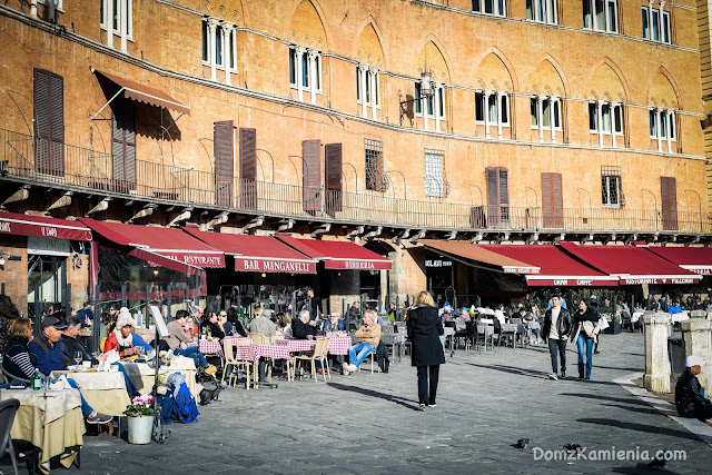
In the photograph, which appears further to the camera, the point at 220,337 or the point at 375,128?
the point at 375,128

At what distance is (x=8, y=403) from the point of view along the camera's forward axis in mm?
6641

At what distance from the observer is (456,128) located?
3475 centimetres

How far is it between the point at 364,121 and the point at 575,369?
15611 millimetres

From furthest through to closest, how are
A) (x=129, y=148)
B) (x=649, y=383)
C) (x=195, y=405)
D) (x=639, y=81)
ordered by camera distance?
(x=639, y=81), (x=129, y=148), (x=649, y=383), (x=195, y=405)

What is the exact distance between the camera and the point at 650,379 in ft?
46.7

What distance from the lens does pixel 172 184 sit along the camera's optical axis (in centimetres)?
2412

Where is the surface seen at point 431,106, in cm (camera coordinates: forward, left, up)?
(3431, -296, 518)

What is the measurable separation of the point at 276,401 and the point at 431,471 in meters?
5.53

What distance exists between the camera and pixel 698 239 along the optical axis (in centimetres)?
4025

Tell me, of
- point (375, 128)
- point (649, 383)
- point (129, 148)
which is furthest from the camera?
point (375, 128)

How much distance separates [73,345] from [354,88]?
2043 cm

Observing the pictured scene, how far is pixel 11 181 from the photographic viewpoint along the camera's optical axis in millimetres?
18297

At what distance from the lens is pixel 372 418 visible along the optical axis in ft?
37.6

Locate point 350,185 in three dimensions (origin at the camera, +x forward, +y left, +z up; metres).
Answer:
(30.61, 0.18, 1.84)

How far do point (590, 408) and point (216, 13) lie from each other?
60.8 ft

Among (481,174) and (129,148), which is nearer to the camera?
(129,148)

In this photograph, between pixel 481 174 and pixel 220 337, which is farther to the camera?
pixel 481 174

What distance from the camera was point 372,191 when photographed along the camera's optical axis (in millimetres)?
31500

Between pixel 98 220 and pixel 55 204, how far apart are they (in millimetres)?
1796

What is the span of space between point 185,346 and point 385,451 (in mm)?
6382

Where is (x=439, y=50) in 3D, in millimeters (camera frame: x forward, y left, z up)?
(34406, -3324, 7397)

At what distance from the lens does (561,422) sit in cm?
1099
